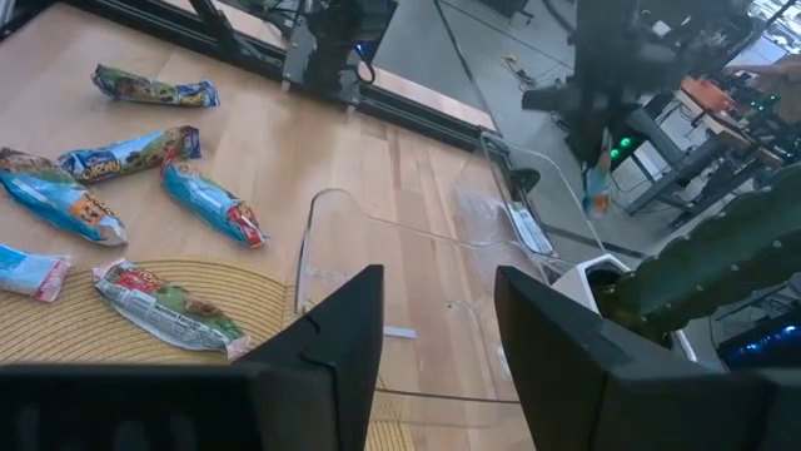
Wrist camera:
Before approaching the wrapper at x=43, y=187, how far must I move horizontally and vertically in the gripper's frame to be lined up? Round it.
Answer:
left: 30 centimeters, then down: 3 centimeters
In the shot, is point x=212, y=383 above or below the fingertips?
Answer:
below
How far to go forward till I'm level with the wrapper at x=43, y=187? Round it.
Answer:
about 22 centimeters
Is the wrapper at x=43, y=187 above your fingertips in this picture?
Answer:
yes
